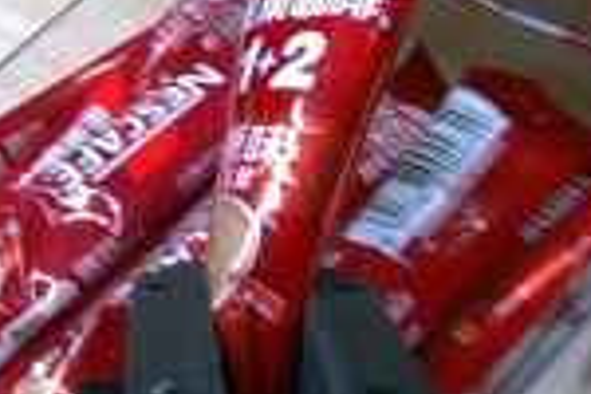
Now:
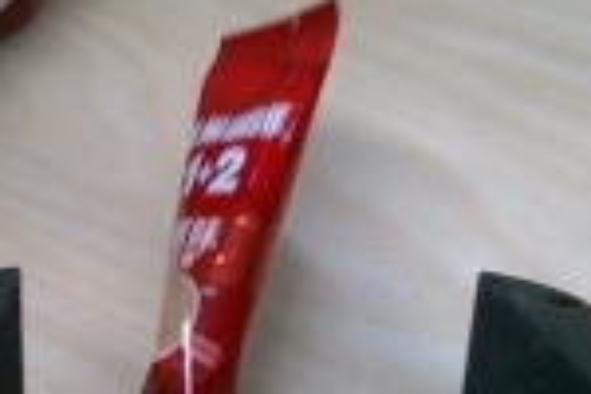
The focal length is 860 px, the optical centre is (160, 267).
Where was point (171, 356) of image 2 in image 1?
moved
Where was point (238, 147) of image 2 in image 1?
moved
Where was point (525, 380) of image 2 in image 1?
on the gripper
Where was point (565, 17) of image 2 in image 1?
out of view
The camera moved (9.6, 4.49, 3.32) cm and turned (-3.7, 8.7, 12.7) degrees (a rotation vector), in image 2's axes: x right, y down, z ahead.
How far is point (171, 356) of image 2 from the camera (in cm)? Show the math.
In image 1: it moved, so can't triangulate
Depth ≈ 9.5 cm
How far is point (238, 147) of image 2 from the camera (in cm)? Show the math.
In image 1: it moved, so can't triangulate
Depth ≈ 10.4 cm
